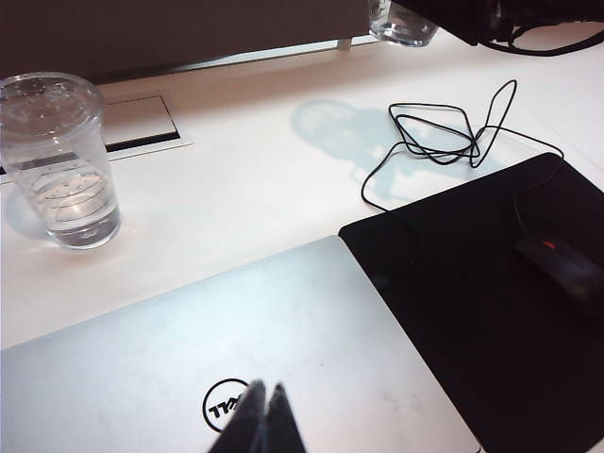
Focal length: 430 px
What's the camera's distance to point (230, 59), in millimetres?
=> About 672 millimetres.
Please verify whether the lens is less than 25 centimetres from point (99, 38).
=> No.
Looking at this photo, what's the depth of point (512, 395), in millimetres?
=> About 376 millimetres.
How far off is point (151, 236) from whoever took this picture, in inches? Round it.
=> About 18 inches.
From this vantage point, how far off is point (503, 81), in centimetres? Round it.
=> About 73 centimetres.
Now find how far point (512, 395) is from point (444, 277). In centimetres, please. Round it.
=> About 12 centimetres.
